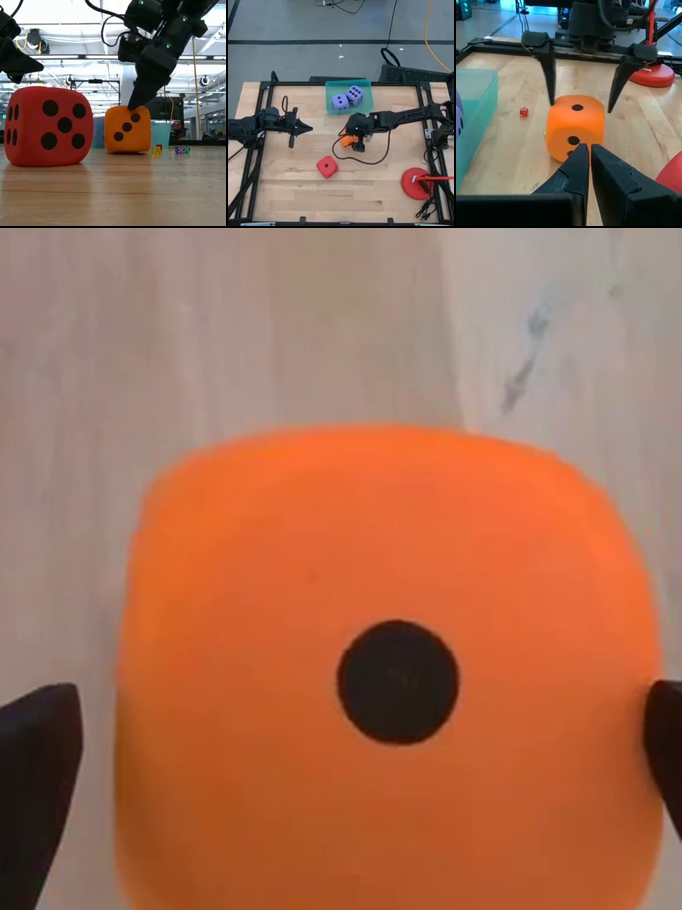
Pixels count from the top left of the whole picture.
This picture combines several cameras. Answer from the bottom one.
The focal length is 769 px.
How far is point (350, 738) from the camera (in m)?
0.099
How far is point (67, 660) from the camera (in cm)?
17.7
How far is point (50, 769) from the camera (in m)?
0.096
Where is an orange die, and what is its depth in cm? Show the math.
Location: (382, 705)
Endpoints: (118, 705), (642, 705)
Apparent size = 642 - 118 = 524 px
Actual size ~ 7.1 cm
Depth = focal length * actual size / apparent size = 769 * 7.1 / 524 = 10.4 cm
